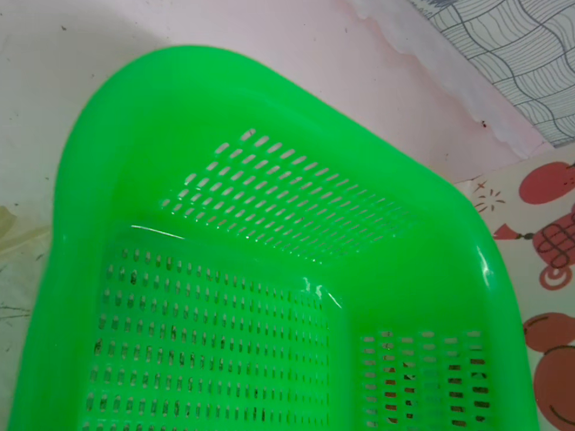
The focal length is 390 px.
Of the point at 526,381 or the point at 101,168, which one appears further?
the point at 526,381

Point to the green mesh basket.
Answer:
(235, 83)

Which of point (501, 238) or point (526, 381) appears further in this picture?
point (501, 238)

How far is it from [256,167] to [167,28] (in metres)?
0.137

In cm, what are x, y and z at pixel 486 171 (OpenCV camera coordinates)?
(22.7, -4.7, 55.9)

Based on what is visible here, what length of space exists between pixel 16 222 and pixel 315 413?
8.01 inches

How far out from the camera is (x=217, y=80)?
0.140m

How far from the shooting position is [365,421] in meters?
0.269

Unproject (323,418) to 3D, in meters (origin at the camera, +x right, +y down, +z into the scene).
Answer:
(0.021, 0.121, 0.257)

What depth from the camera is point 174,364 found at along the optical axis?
191 millimetres

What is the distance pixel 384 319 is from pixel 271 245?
0.093 metres

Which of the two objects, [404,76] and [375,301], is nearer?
[375,301]

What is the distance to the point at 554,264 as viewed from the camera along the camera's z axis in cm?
29.6

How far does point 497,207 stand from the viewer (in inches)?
13.92

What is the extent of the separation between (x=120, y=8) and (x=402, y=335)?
10.18 inches

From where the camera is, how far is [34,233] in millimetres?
166

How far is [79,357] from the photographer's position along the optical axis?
0.085m

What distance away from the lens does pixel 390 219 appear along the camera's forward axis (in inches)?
9.25
